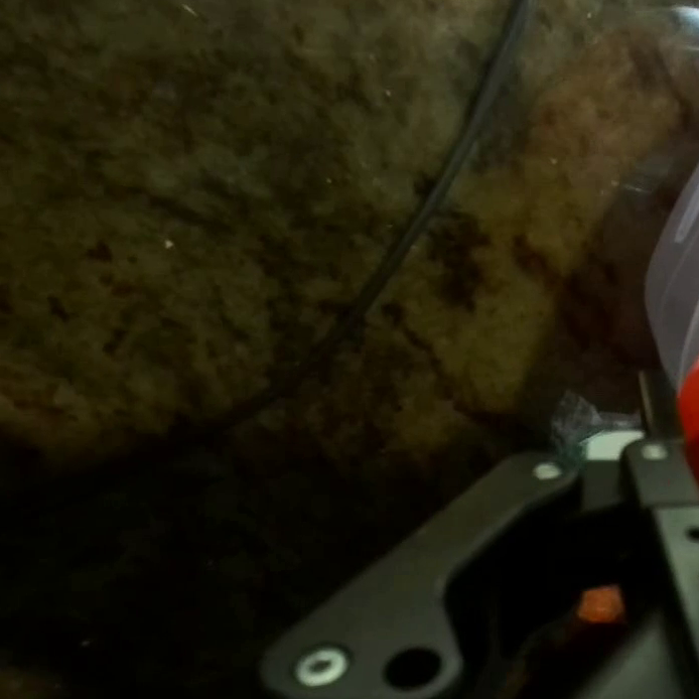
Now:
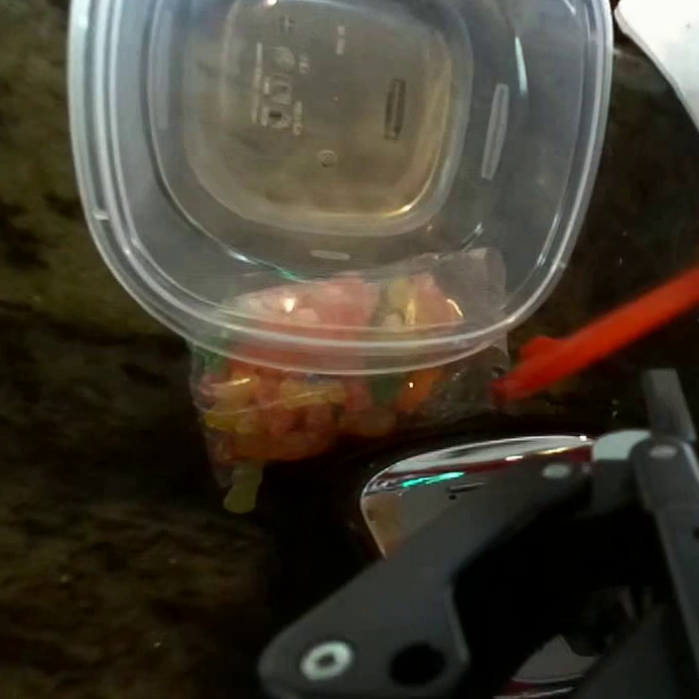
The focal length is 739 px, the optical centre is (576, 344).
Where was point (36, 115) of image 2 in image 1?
[557, 155]
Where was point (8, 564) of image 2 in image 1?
[221, 646]
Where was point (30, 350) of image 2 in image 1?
[403, 395]
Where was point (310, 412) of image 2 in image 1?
hidden
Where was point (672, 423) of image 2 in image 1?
on the gripper
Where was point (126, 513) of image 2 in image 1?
hidden
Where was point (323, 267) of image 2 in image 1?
out of view
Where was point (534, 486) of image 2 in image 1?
on the gripper
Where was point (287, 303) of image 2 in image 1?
out of view
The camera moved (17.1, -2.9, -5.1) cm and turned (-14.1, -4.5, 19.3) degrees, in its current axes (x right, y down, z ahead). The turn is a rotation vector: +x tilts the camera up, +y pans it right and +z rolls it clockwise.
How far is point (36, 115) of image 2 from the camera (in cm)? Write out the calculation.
Same point in image 1: (557, 155)
Lens distortion: small
Corrected for the turn = (557, 155) rotated by (14.1, 4.5, -19.3) degrees = (515, -43)
Shift in x = 515 - 36 = 479 px
Pixels from centre = 515 - 576 = -61 px
Depth = (focal length * move right - pixels from centre * move ahead) / shift = (739 * 17.1 - (-61) * (-5.1)) / 479 = (12636.9 - 311.1) / 479 = 12325.8 / 479 = 25.7 cm
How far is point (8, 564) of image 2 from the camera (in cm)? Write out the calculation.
Same point in image 1: (221, 646)
Lens distortion: small
Corrected for the turn = (221, 646) rotated by (14.1, 4.5, -19.3) degrees = (391, 526)
Shift in x = 391 - 8 = 383 px
Pixels from centre = 391 - 576 = -185 px
Depth = (focal length * move right - pixels from centre * move ahead) / shift = (739 * 17.1 - (-185) * (-5.1)) / 383 = (12636.9 - 943.5) / 383 = 11693.4 / 383 = 30.5 cm
